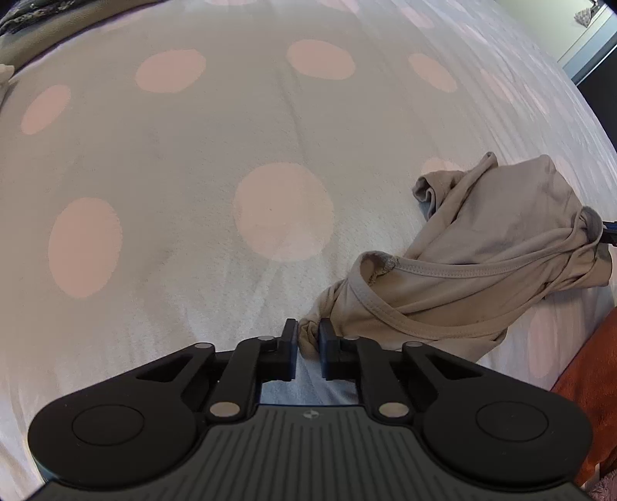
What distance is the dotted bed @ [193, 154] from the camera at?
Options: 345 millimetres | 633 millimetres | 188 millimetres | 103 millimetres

188 millimetres

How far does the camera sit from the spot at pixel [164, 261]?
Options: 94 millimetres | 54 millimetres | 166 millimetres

166 millimetres

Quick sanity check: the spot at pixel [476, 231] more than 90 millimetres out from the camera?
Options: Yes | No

Yes

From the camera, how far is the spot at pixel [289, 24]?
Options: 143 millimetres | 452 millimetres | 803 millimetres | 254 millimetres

254 millimetres

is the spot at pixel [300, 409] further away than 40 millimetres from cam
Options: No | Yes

Yes

